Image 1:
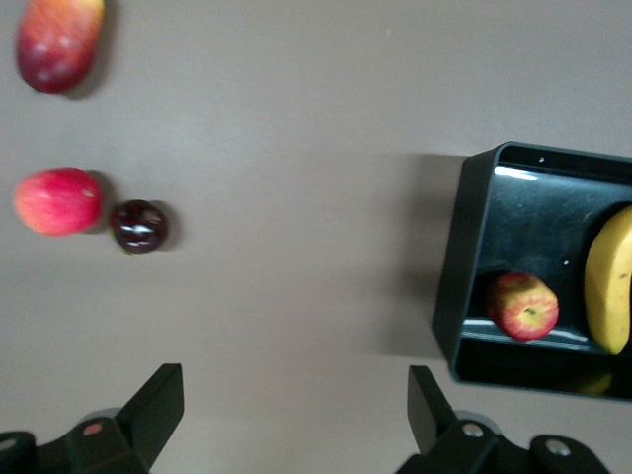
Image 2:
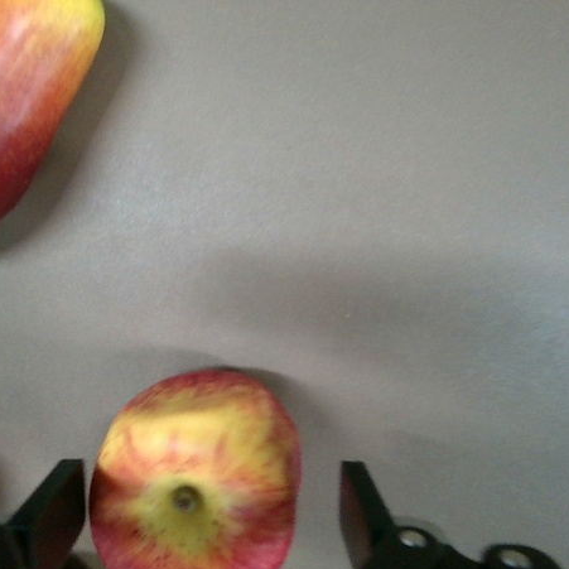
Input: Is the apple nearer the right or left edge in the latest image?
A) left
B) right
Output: A
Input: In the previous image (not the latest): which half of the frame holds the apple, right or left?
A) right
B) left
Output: A
